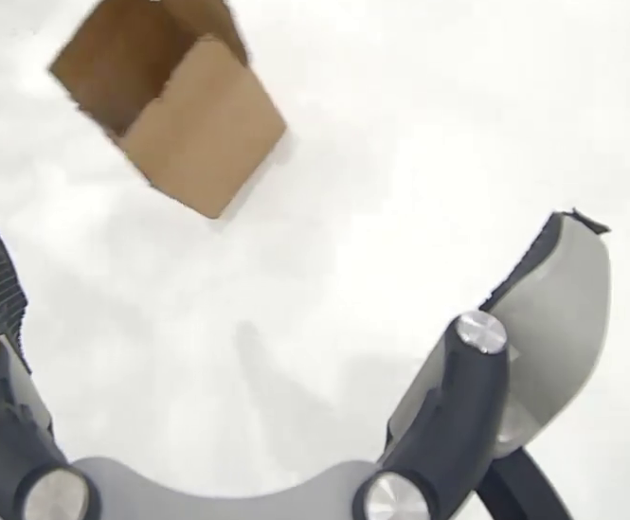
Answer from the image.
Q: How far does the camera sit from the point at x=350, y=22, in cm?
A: Estimated at 29.2cm.
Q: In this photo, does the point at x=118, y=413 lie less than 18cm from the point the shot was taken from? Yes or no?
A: no
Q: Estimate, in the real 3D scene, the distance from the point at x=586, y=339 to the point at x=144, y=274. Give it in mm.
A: Straight line: 277mm.
